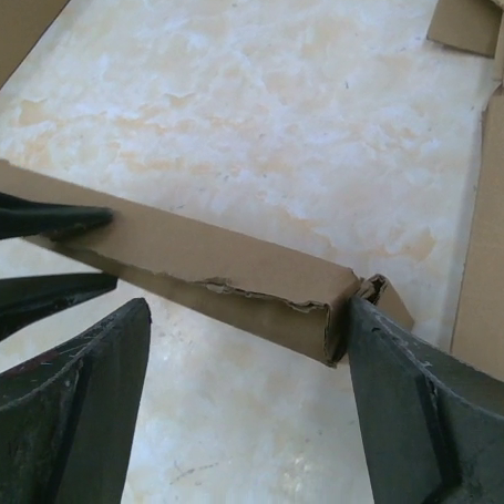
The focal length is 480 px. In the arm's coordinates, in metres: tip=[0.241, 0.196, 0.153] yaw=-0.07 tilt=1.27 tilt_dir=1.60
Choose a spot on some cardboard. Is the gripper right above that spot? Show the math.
Cardboard: pixel (258, 285)
Going straight down, the gripper lands at: (255, 312)
Gap right in the image: about 0.004 m
Gap up in the image: about 0.007 m
Image right, in the arm's axes = (cos(yaw), sin(yaw)) = (cos(-0.07), sin(-0.07)) = (0.998, -0.070)
Image up, in the arm's axes = (-sin(yaw), cos(yaw)) = (0.070, 0.998)
Move = gap right * image right + gap up * image up = 0.004 * (0.998, -0.070) + 0.007 * (0.070, 0.998) = (0.004, 0.007) m
New position = tip + move = (0.241, 0.196) + (0.004, 0.007) = (0.245, 0.203) m
Distance to move = sqrt(0.004^2 + 0.007^2) = 0.008 m
Lined up (within 0.02 m)? 0.008 < 0.02, so yes
